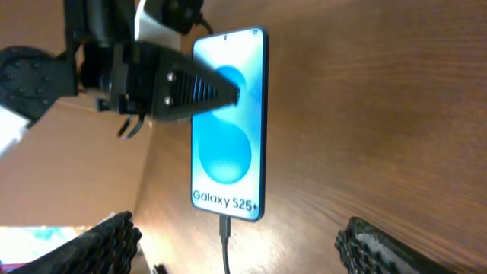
Operator: Is the gripper more to the left than the phone at (x=229, y=129) is? True or false?
Robot: false
